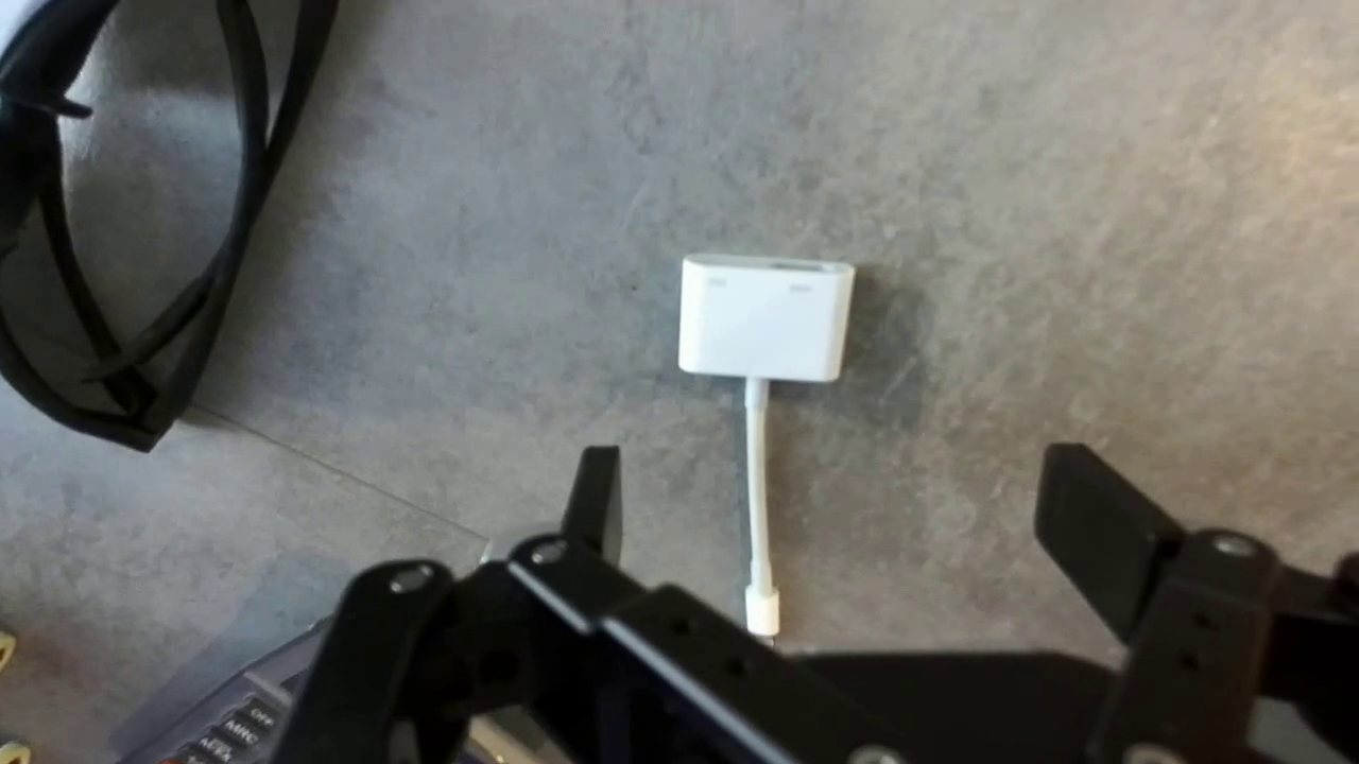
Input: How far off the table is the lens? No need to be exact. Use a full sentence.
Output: The lens's height over the table is 0.17 metres.
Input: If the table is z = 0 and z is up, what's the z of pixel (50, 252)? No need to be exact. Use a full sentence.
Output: Measured up from the table, pixel (50, 252) is at 0.00 metres.
